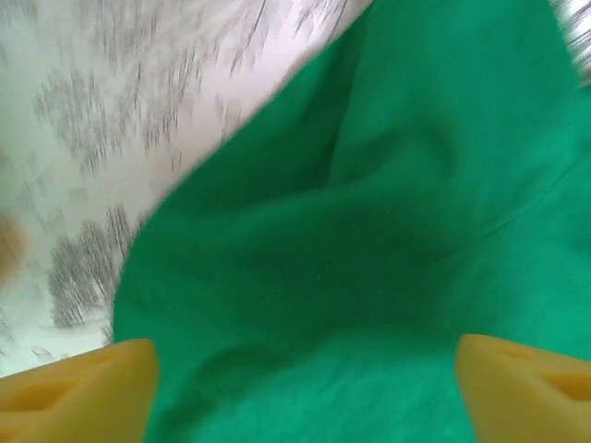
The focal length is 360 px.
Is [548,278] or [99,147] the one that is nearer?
[548,278]

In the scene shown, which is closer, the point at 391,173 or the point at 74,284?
the point at 391,173

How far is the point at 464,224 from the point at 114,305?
13.9 centimetres

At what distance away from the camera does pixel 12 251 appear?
0.155 m

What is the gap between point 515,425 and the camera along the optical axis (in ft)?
0.228

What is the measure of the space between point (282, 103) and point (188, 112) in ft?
0.125

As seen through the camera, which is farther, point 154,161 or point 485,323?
point 154,161

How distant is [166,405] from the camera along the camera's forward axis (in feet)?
0.441

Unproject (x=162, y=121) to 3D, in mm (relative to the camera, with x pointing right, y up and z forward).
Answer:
(-55, 41, 146)

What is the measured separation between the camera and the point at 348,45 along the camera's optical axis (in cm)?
13.6

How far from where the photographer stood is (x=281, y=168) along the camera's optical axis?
13.9 centimetres

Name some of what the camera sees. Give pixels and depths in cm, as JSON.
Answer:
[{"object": "green cloth", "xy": [369, 232], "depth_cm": 12.7}]

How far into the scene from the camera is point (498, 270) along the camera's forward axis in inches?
4.79

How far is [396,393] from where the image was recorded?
0.124 metres

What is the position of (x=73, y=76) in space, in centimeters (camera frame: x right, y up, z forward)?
(-9.6, 6.2, 15.2)

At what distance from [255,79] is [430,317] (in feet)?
0.362

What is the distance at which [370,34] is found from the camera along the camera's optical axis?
0.132 meters

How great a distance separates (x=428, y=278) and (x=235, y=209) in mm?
75
